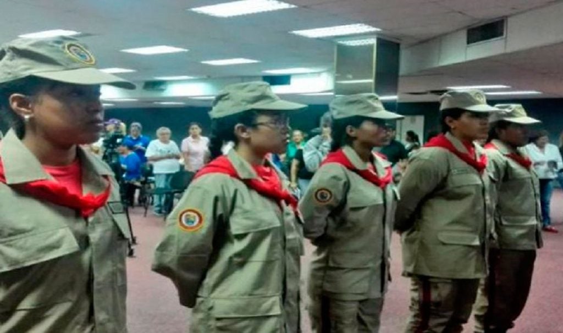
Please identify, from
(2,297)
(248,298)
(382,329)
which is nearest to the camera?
(2,297)

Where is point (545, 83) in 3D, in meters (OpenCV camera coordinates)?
(4.37, -1.38, 9.89)

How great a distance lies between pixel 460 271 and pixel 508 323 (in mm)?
907

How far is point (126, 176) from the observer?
8500 mm

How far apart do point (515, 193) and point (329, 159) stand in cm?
144

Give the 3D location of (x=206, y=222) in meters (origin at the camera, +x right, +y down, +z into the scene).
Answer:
(-0.23, 0.17, 1.84)

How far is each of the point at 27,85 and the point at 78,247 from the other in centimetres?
39

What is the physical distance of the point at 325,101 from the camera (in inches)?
679

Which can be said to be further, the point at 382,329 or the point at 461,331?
the point at 382,329

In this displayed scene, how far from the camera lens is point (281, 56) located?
378 inches

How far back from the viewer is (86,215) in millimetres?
1401

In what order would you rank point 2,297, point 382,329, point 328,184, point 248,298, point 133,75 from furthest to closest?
point 133,75 > point 382,329 > point 328,184 > point 248,298 > point 2,297

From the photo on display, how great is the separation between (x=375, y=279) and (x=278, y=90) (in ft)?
34.4

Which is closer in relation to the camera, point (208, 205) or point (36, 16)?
point (208, 205)

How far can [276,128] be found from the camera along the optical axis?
6.76ft

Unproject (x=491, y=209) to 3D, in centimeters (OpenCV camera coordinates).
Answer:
(108, 22, 307)

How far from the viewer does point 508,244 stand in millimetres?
3463

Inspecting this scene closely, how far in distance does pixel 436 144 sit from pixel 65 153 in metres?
2.02

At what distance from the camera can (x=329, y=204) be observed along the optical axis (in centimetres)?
252

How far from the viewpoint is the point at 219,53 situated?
9344 millimetres

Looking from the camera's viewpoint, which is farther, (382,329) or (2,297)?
(382,329)

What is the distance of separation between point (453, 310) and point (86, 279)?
6.80 ft

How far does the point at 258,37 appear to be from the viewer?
25.5 feet
